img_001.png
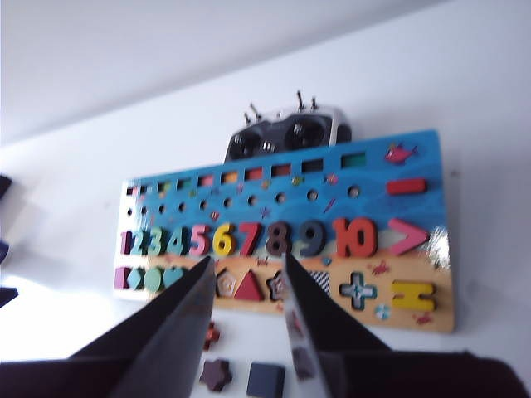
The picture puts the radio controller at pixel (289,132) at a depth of 45.4 centimeters.
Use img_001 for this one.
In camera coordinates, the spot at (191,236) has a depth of 46.5 centimeters.
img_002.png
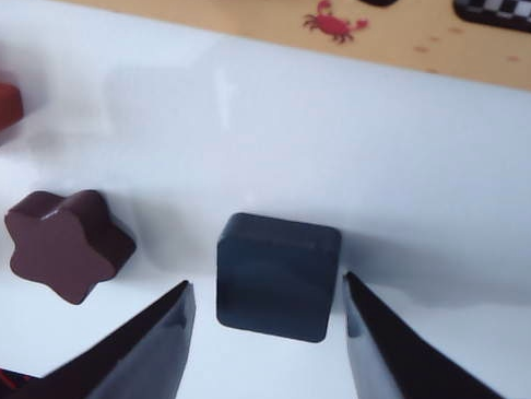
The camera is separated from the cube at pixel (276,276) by 13.3 centimeters.
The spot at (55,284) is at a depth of 15.2 centimeters.
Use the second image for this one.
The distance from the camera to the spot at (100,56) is 12.4 centimeters.
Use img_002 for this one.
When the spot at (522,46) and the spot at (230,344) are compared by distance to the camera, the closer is the spot at (522,46).
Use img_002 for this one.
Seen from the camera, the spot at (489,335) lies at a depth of 14.2 centimeters.
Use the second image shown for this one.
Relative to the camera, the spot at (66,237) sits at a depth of 14.2 centimeters.
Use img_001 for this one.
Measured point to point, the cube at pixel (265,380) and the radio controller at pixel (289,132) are 27.0 centimeters apart.
